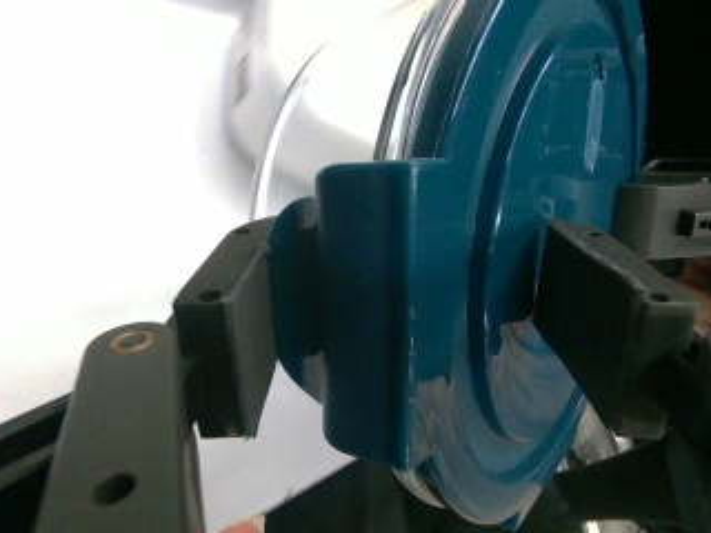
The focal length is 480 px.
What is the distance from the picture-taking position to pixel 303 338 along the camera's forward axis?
106 mm

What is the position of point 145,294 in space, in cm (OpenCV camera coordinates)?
(-8.4, 1.1, 20.0)

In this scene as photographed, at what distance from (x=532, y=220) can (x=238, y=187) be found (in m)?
0.167

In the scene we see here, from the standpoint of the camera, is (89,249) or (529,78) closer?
(529,78)

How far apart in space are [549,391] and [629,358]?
0.272 ft

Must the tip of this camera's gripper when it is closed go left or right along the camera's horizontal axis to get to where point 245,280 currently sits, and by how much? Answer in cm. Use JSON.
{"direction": "left", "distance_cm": 3.0}

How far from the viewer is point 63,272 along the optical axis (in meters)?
0.184

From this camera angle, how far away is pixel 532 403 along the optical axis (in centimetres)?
14.2

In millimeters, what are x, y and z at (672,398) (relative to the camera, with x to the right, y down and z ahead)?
(51, 21, 74)

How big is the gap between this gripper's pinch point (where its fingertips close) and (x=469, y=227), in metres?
0.018

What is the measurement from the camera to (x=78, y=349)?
180 mm

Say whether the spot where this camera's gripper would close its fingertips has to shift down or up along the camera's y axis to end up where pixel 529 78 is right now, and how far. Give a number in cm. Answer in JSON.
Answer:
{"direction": "up", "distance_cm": 3.5}

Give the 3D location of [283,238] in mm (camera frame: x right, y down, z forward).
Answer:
(-15, -6, 102)

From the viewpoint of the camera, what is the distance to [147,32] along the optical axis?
0.239 m

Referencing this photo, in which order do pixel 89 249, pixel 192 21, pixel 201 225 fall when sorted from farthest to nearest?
pixel 192 21 → pixel 201 225 → pixel 89 249

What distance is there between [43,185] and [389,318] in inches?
6.58

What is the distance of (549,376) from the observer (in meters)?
0.152

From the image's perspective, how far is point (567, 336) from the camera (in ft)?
0.327

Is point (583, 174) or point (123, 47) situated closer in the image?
point (583, 174)

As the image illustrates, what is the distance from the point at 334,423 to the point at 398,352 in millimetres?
23

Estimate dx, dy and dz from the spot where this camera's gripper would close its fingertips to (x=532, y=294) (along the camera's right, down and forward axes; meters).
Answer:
(0.034, 0.012, 0.012)

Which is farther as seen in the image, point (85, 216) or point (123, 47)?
point (123, 47)

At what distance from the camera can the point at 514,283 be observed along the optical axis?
109mm

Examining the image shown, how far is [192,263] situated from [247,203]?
0.046 metres

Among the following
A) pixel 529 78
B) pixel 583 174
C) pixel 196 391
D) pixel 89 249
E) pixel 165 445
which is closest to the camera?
pixel 165 445

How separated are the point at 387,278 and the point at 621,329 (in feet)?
0.134

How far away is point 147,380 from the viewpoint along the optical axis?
6.6cm
